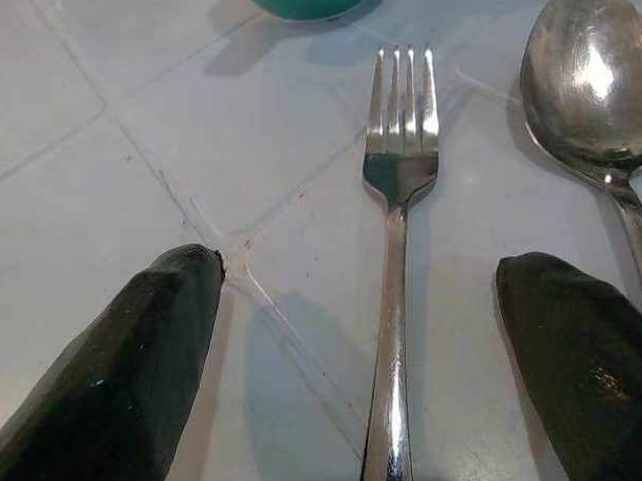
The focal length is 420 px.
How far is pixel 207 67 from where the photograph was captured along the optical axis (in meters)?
0.174

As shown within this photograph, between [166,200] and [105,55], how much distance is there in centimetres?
10.7

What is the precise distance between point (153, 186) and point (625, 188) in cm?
13.9

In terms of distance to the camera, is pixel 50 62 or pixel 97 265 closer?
pixel 97 265

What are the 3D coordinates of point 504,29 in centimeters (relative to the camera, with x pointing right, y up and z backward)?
(6.9, 7.9, -15.6)

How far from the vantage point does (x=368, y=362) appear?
0.322 ft

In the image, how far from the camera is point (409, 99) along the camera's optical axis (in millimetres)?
140

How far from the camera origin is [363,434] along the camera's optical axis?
89mm

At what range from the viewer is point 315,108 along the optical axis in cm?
14.8

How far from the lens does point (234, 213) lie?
127 mm

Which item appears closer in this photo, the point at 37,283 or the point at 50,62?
the point at 37,283

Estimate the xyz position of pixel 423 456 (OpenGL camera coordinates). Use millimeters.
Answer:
(21, -44, -86)

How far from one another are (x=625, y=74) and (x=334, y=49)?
0.325ft

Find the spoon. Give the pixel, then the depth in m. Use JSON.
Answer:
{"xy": [587, 77], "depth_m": 0.115}

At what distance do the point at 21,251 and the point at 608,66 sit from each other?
0.179 meters

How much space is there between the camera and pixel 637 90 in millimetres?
109

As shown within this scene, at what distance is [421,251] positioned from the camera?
0.113m

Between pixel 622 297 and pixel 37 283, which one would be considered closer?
pixel 622 297

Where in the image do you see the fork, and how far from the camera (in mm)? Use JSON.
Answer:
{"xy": [397, 266], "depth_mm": 108}
